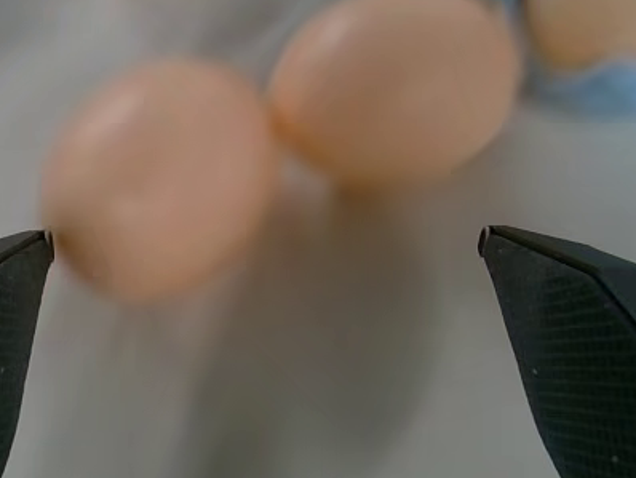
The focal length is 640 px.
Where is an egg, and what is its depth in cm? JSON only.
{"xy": [162, 171], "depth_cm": 9.9}
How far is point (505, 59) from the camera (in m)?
0.12
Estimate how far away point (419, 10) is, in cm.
11.3
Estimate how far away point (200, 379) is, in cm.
11.2
